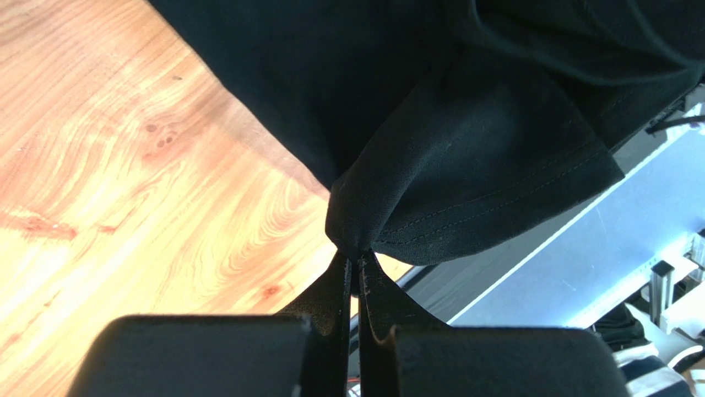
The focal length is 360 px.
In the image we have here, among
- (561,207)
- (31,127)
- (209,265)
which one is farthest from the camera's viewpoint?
(209,265)

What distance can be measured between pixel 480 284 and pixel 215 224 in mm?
344

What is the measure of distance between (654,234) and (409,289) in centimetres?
48.9

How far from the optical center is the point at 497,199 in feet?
0.510

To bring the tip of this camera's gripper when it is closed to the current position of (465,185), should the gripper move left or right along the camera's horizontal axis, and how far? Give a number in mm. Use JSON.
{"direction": "right", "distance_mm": 48}

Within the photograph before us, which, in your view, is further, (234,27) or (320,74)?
(320,74)

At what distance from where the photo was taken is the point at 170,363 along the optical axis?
0.101ft

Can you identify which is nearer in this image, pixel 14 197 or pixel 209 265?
pixel 14 197

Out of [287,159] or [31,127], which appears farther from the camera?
[287,159]

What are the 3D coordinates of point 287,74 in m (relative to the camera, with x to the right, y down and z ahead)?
(-0.042, -0.077, 0.214)

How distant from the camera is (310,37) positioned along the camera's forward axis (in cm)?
20.7

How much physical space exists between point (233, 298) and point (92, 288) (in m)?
0.103

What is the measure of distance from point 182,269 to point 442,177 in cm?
21.8

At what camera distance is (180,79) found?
197 millimetres

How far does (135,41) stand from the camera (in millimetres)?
178

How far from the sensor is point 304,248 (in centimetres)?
31.1

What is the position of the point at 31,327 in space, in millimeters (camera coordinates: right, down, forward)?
(-232, 89, 252)

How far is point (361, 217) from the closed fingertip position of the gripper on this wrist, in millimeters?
25

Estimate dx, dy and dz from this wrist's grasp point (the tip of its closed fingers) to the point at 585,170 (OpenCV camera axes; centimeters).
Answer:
(10.0, -3.3, 0.5)

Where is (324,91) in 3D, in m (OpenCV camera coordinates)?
(-0.021, -0.070, 0.226)

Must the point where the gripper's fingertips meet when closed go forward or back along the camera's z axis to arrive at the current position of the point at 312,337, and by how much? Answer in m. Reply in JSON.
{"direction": "back", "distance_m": 0.111}

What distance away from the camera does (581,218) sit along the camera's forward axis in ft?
1.527

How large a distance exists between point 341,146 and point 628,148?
0.364m

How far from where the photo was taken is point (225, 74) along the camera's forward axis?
0.203 meters

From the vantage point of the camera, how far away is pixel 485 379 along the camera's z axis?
1.18 inches

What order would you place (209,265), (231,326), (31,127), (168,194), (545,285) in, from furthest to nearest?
(545,285) > (209,265) > (168,194) > (31,127) > (231,326)

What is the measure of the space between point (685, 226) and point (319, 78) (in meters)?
0.756
